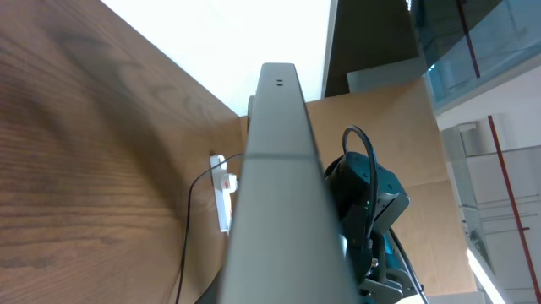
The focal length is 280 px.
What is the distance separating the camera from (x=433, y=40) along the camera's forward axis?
306.3 centimetres

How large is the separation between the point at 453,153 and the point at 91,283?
12.306ft

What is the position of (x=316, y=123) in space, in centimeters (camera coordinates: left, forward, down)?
(-17.8, 112.5, -11.7)

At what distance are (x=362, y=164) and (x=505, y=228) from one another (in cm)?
352.8

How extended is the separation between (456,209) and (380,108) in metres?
0.471

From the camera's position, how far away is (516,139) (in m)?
2.766

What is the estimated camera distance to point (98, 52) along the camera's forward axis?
1.239 feet

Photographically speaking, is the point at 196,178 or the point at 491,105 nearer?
the point at 196,178

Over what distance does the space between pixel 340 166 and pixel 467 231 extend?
3.718 m

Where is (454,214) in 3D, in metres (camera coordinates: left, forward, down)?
(-0.677, 1.016, 0.231)

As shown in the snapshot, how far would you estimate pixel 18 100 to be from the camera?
0.256m

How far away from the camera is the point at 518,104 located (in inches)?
96.70

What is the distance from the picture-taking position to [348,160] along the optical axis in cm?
25.4

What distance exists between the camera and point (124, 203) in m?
0.375

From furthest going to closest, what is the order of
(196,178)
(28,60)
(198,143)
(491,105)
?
(491,105)
(198,143)
(196,178)
(28,60)

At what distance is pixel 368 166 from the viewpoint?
25.9cm

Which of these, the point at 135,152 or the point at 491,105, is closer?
the point at 135,152

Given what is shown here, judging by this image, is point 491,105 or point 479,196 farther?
point 479,196

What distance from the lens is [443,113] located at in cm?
257.3

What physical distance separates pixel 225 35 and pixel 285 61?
21.6 cm

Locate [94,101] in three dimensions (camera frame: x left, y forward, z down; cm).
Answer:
(23.1, 35.2, -6.5)

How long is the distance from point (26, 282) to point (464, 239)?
1.219 meters

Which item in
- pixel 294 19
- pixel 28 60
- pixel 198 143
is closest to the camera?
pixel 28 60
